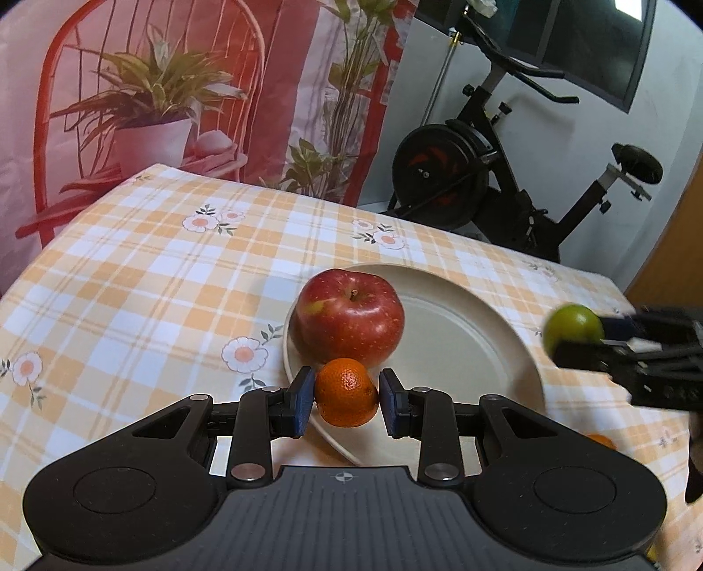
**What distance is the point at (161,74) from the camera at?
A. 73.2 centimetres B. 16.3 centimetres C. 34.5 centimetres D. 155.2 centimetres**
C

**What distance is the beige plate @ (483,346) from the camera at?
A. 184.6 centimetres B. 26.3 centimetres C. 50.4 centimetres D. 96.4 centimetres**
B

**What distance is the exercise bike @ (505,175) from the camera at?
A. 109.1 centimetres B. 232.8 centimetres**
A

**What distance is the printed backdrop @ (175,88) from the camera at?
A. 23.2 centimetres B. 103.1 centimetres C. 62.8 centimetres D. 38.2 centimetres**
D

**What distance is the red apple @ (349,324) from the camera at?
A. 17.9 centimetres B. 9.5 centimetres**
A

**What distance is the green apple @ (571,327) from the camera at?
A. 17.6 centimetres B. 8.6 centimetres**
A

